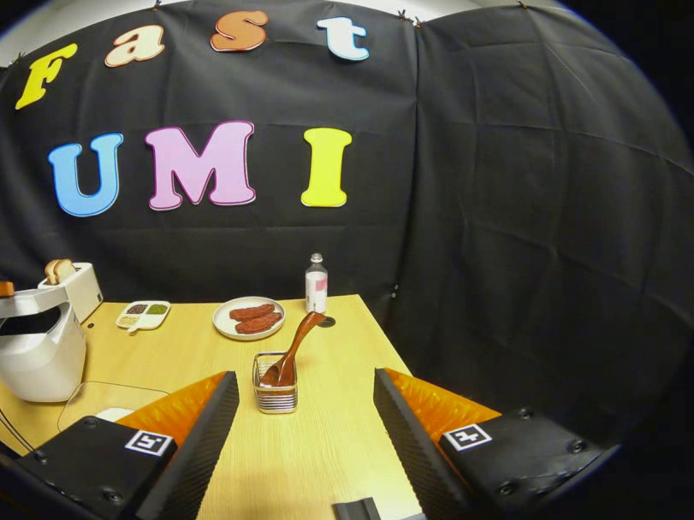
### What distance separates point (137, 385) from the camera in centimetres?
Approximately 39.7 cm.

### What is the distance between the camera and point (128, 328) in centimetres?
Approximately 56.7 cm.

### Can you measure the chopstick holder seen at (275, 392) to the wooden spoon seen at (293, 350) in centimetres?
Approximately 9.7 cm.

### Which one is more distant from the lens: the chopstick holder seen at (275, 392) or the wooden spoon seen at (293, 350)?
The wooden spoon.

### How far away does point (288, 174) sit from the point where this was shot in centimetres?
Approximately 86.0 cm.

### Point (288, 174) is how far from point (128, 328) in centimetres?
Approximately 74.6 cm.

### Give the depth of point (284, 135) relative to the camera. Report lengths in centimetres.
Approximately 80.8 cm.

